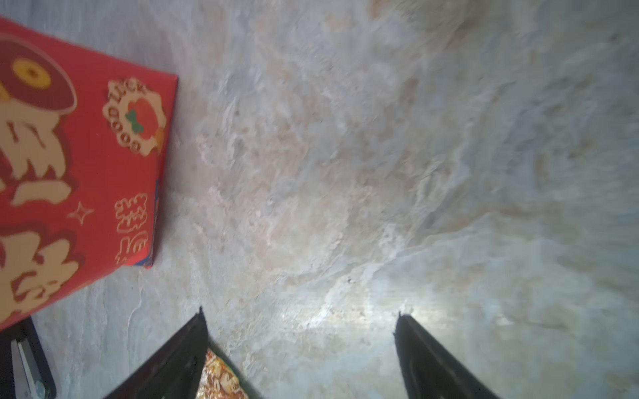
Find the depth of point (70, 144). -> 5.8 in
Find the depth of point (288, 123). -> 7.5 in
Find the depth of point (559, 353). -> 5.4 in
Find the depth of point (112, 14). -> 10.4 in
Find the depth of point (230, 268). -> 8.8 in
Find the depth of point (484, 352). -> 5.9 in
